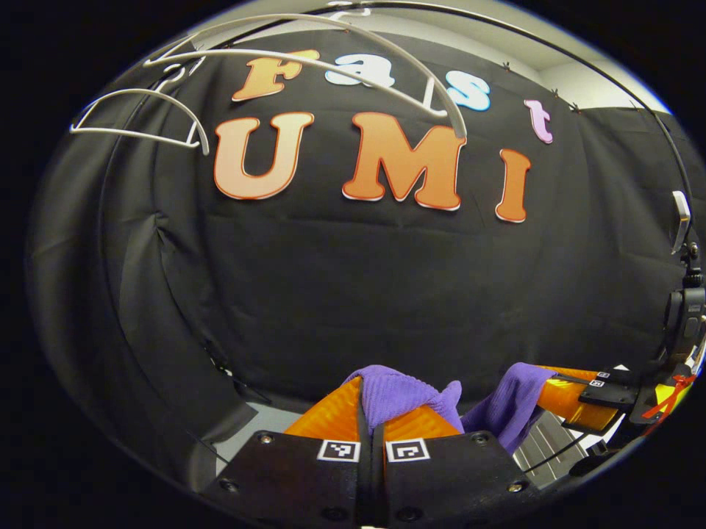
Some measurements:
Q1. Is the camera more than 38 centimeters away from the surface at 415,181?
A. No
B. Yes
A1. B. Yes

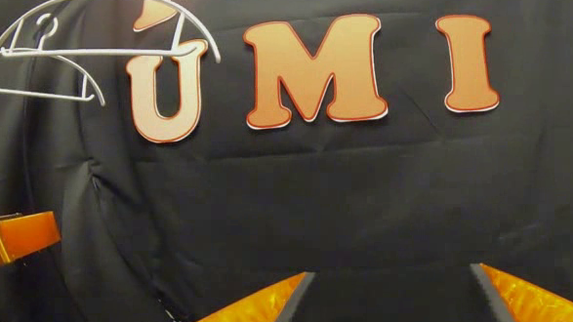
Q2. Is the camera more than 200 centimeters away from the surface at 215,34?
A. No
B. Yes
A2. A. No

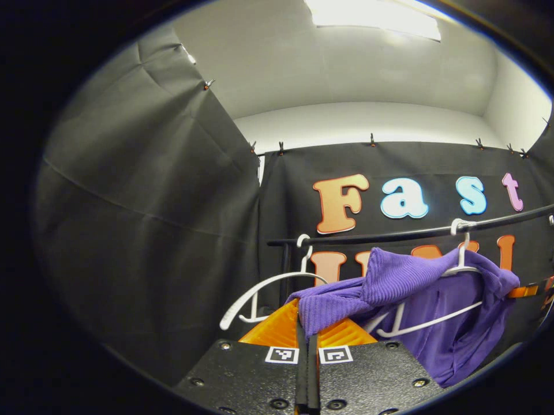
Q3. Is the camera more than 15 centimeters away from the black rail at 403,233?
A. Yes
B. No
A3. A. Yes

